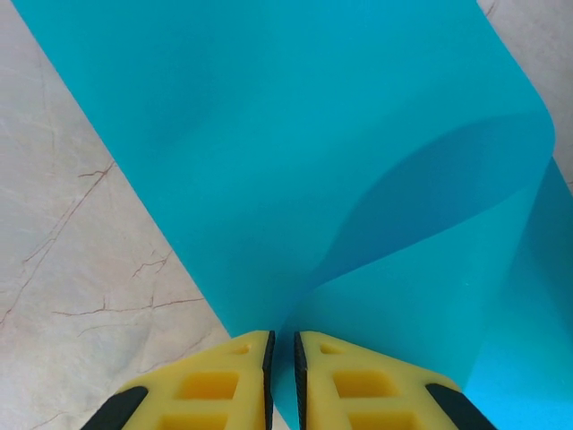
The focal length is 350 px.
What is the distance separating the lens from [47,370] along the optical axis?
10.7 centimetres

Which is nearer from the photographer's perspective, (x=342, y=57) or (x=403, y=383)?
(x=403, y=383)

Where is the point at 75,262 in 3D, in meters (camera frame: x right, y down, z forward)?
(-0.060, 0.014, 0.101)

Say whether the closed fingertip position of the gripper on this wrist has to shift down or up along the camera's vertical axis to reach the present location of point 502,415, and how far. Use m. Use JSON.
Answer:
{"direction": "down", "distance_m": 0.020}

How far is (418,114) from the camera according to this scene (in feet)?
0.279

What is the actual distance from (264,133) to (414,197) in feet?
0.135

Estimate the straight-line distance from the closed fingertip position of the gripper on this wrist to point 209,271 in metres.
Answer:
0.029

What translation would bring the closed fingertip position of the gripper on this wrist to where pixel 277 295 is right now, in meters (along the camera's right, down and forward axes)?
(-0.002, -0.014, 0.002)

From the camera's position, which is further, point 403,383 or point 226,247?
point 226,247

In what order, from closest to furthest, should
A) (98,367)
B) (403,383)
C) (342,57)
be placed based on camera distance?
1. (403,383)
2. (342,57)
3. (98,367)

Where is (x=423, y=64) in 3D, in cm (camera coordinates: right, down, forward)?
(3.4, -3.6, 8.3)

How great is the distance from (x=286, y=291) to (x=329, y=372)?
0.030 metres

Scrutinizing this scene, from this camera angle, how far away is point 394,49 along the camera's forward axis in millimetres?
83

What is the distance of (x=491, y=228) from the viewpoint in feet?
0.289

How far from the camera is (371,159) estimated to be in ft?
0.287

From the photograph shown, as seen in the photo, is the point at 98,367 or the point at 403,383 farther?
the point at 98,367

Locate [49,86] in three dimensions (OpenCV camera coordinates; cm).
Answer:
(-6.2, -3.5, 9.4)

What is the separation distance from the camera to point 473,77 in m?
0.083

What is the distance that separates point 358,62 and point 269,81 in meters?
0.022

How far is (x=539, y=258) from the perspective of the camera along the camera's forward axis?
89mm

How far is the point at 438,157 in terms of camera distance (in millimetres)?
86

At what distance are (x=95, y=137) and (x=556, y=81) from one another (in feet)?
0.382

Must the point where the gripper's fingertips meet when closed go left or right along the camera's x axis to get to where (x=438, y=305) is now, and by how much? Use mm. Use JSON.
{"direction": "right", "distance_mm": 40}

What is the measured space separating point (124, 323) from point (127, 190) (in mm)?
39

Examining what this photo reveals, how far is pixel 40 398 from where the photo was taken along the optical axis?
10.9cm

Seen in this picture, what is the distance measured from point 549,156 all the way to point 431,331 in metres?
0.052

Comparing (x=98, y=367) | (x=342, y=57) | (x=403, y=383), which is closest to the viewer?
(x=403, y=383)
